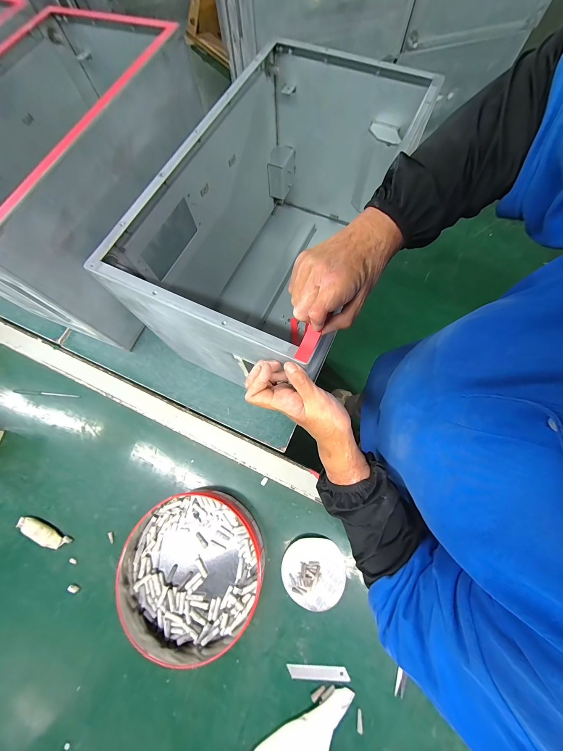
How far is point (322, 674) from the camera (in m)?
0.467
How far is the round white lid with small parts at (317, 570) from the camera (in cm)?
50.3
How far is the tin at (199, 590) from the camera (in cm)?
49.0
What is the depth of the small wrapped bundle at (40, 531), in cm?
52.9
